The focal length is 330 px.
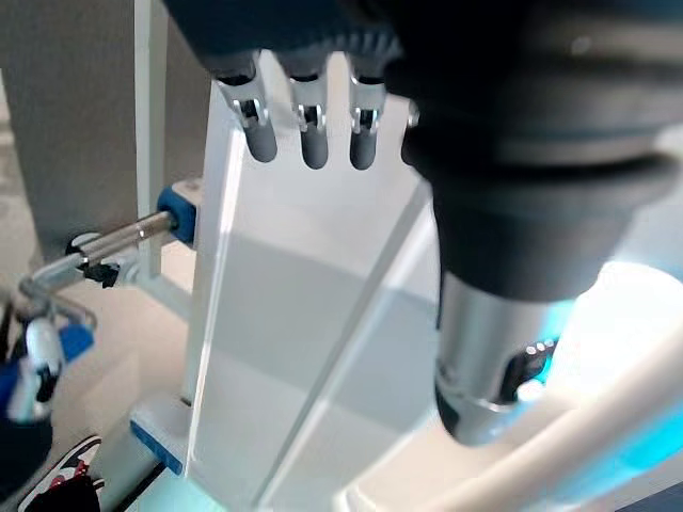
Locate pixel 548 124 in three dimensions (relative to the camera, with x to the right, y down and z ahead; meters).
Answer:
(0.028, -0.021, 0.047)

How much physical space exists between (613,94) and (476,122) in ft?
0.06

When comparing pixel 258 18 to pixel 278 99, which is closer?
pixel 258 18

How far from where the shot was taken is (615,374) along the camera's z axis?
0.599 feet

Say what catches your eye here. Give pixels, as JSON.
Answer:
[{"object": "white panel", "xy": [300, 320]}]

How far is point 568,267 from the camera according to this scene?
5.9 cm

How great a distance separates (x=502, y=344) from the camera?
72 millimetres

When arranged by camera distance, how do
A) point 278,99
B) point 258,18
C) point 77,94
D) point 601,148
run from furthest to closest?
point 77,94, point 278,99, point 258,18, point 601,148

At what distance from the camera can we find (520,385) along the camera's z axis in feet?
0.26

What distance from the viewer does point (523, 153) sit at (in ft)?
0.17

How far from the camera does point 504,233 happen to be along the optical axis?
0.06m

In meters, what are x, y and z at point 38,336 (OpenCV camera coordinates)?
(-0.175, 0.036, 0.189)

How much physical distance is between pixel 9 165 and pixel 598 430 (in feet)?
2.31

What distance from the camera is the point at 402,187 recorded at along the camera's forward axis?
0.564ft

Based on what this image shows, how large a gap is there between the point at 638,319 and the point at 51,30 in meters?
0.68

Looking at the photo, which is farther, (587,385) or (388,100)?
(587,385)

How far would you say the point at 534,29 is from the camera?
4.2cm

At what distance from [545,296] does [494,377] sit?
2.5 centimetres
